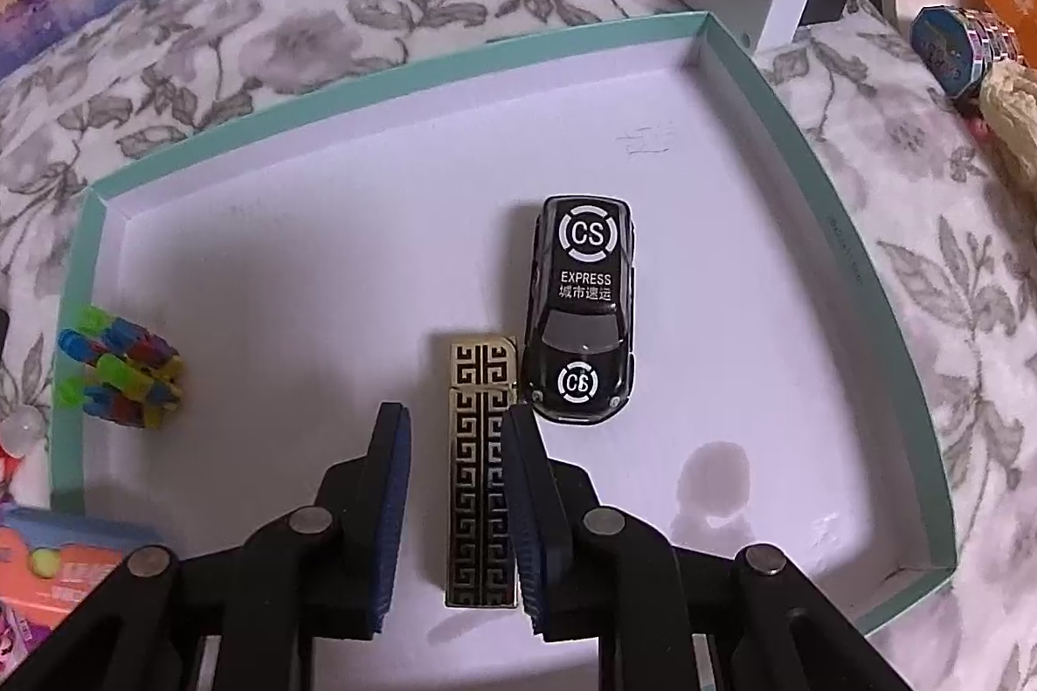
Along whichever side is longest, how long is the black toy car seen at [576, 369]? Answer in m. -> Around 0.067 meters
